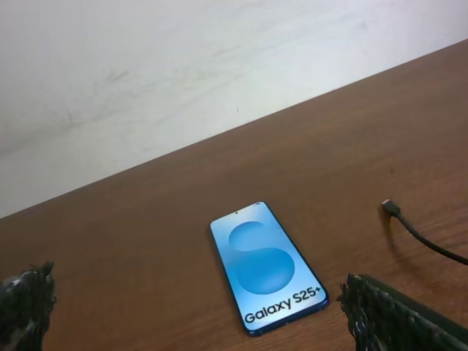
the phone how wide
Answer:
2.9 in.
